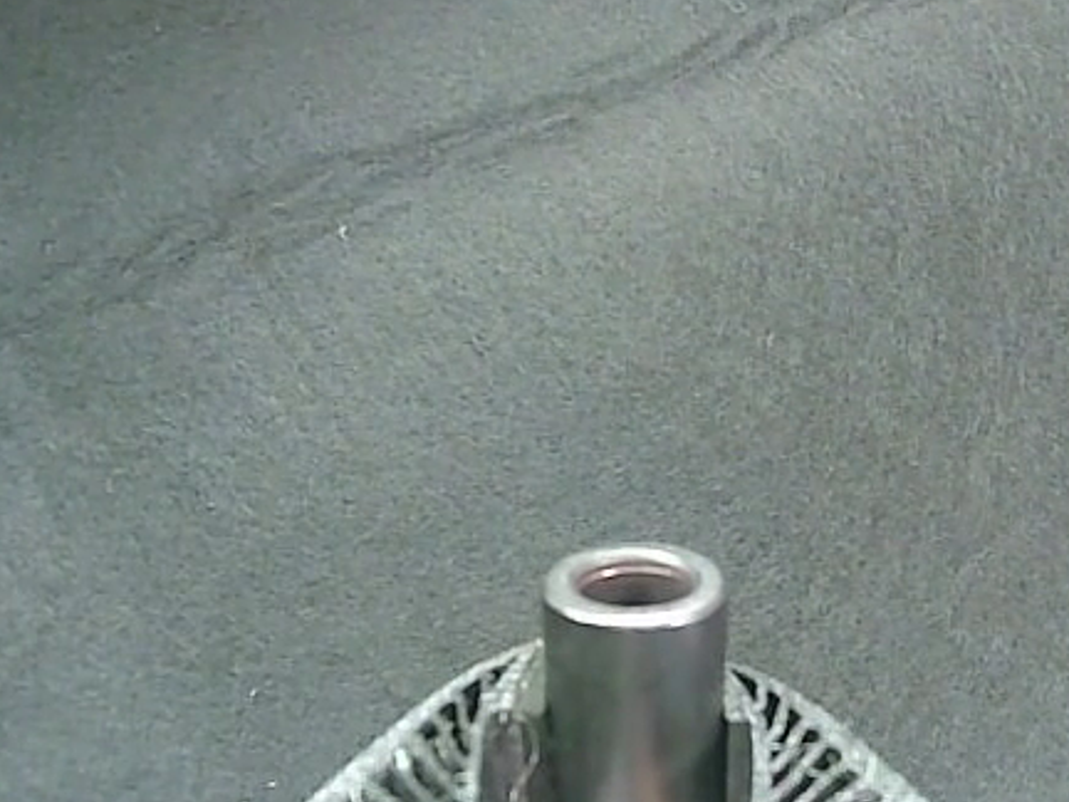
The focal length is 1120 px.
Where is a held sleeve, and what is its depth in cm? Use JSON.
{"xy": [634, 667], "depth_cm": 11.6}
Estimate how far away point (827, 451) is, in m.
0.278
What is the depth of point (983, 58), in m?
0.353
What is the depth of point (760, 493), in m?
0.269
